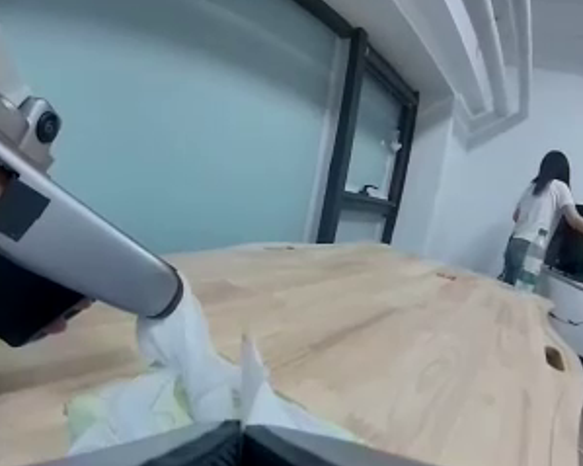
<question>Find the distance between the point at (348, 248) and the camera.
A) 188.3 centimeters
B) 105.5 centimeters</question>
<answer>B) 105.5 centimeters</answer>
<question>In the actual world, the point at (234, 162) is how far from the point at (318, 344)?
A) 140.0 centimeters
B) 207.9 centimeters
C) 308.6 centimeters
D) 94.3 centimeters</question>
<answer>D) 94.3 centimeters</answer>
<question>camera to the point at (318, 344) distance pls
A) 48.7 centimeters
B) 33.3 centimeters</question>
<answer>B) 33.3 centimeters</answer>
